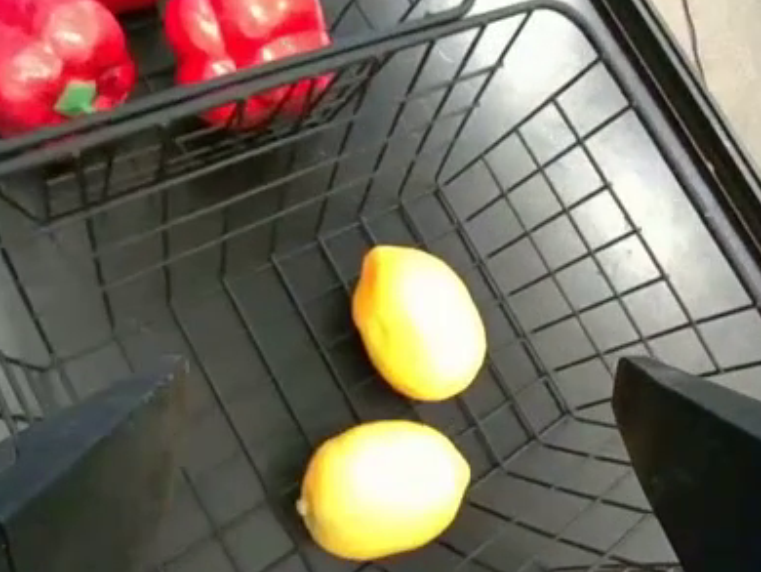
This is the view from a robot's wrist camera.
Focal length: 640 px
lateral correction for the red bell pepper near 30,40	147 mm to the left
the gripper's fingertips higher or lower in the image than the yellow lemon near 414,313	lower
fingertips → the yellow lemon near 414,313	194 mm
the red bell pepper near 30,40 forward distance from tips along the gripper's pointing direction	183 mm
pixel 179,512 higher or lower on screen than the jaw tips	lower
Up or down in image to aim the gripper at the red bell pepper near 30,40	up
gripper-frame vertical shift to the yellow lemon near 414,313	62 mm down
